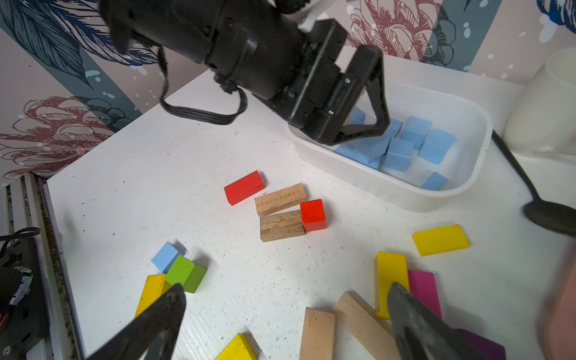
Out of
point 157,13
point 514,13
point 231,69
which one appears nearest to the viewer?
point 157,13

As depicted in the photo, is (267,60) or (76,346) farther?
(76,346)

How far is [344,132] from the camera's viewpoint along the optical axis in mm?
169

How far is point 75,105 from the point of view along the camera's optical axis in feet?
1.602

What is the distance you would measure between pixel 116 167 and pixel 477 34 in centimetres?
74.5

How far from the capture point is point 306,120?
0.155 meters

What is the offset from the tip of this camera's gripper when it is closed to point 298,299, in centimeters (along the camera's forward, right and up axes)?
(14.1, 1.4, -8.2)

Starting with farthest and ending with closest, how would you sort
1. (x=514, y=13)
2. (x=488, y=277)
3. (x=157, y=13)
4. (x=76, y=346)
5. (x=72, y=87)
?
1. (x=72, y=87)
2. (x=514, y=13)
3. (x=76, y=346)
4. (x=488, y=277)
5. (x=157, y=13)

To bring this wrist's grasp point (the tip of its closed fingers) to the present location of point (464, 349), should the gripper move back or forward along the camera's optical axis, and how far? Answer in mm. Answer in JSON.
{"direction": "back", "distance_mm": 35}

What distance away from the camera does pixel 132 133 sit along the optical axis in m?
0.484

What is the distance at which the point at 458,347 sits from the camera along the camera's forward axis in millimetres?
61

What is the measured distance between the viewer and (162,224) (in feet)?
1.079

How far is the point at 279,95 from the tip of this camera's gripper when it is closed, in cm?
13.0

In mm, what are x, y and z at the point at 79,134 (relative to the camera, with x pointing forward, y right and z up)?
(516, -529, 103)

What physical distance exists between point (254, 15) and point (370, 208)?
245 millimetres

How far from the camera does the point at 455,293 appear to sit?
21.3 cm

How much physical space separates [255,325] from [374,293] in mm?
139

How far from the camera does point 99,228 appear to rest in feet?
1.141

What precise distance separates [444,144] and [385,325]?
22.6 centimetres

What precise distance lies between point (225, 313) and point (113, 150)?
0.443 meters

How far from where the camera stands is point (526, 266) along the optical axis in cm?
21.3

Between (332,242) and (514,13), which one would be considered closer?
(332,242)

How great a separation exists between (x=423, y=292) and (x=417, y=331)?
0.169 metres

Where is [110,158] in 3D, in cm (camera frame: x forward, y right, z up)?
(44.7, -39.1, 4.0)

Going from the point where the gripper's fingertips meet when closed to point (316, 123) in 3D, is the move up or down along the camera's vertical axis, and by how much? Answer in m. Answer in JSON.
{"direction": "up", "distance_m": 0.090}

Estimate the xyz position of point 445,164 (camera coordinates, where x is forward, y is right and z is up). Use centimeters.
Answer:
(28.8, 22.8, 1.7)

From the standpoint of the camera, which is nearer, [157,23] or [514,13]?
[157,23]
